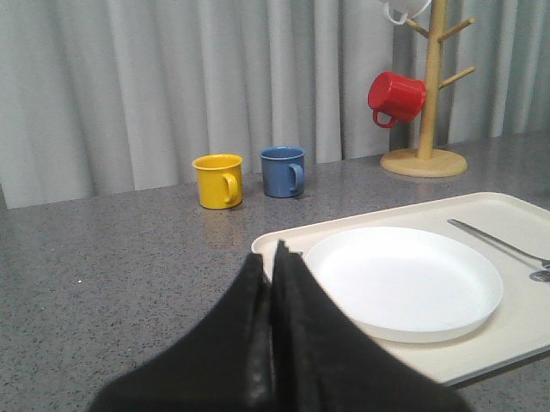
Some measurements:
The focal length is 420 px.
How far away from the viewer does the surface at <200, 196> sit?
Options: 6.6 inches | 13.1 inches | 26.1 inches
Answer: 26.1 inches
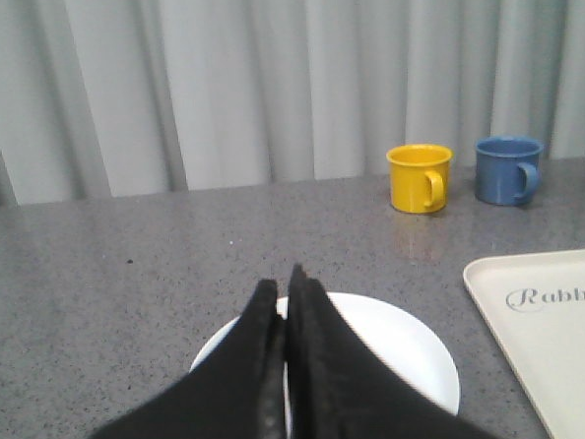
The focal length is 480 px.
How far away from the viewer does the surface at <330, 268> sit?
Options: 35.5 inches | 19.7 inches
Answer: 19.7 inches
